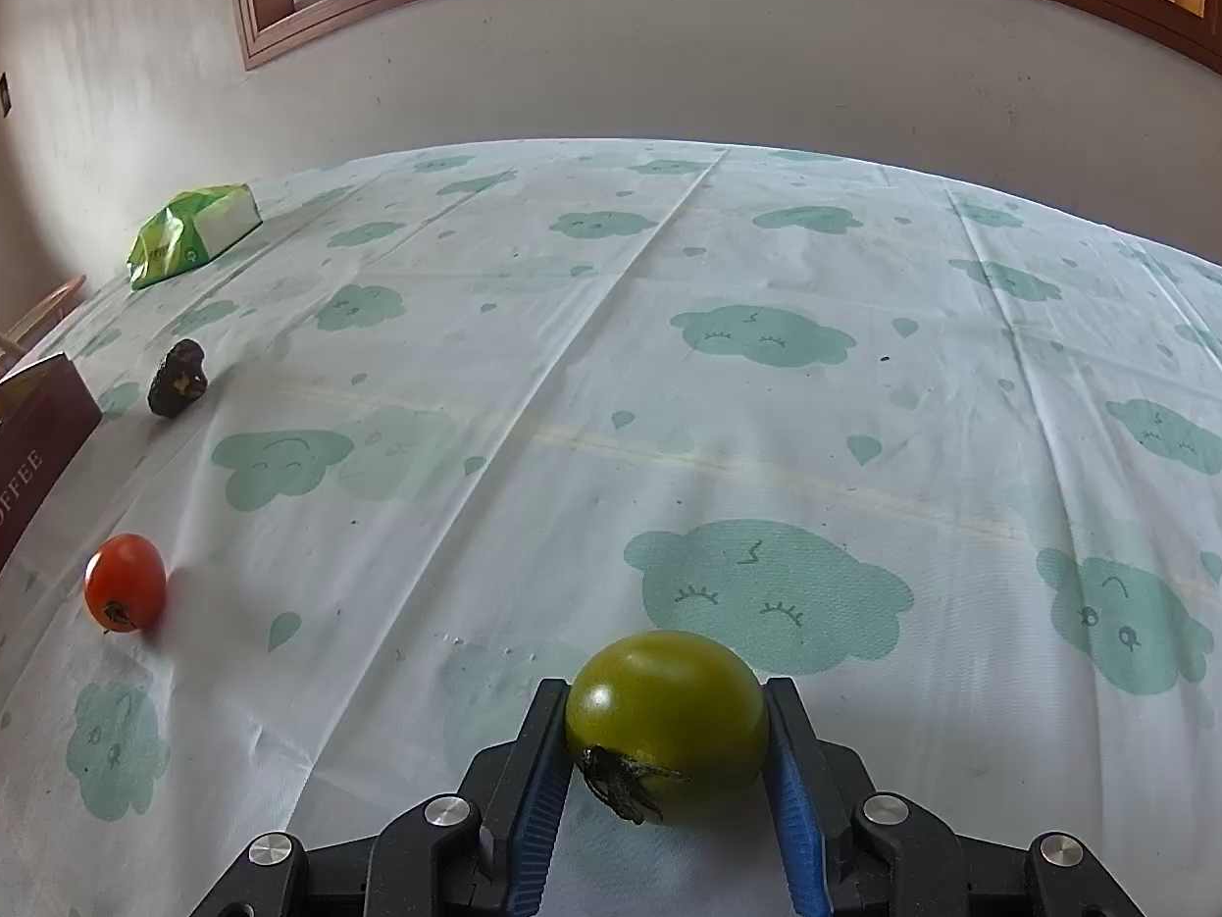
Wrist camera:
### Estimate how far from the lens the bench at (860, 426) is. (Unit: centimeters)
19.0 cm

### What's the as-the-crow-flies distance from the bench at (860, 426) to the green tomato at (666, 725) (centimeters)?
13.2 cm

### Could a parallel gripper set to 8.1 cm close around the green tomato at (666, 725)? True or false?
true

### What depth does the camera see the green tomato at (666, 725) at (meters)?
0.097 m

